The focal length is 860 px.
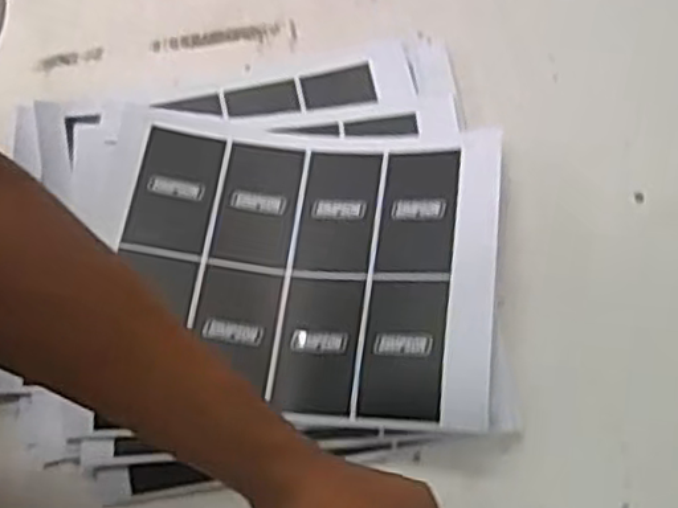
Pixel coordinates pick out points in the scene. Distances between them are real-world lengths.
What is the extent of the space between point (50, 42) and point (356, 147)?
0.30 m

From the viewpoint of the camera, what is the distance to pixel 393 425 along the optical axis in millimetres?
646

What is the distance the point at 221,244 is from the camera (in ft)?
2.35

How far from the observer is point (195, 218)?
72.2 centimetres

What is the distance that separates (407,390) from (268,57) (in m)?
0.34

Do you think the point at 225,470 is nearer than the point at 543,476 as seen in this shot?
Yes

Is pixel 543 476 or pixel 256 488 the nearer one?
pixel 256 488

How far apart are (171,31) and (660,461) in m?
0.57

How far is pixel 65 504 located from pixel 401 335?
0.29 meters

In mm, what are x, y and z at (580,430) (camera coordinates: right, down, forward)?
(201, 146, 706)

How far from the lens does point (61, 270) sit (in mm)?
414

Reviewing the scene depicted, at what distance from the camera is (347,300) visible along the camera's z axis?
0.69m

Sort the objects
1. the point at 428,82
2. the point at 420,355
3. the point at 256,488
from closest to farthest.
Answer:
1. the point at 256,488
2. the point at 420,355
3. the point at 428,82

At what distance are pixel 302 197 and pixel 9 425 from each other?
28.8 cm

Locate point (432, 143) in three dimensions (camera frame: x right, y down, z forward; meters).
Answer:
(0.079, -0.093, 0.719)

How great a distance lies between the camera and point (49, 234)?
415 mm

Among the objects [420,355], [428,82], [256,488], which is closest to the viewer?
[256,488]

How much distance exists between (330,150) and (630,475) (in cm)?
36.8

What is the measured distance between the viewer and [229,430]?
444 millimetres

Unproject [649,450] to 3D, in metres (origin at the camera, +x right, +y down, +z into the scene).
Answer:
(0.257, 0.162, 0.702)

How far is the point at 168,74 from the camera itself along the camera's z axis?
790 mm

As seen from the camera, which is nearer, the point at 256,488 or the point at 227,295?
the point at 256,488

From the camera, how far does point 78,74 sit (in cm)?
79.1
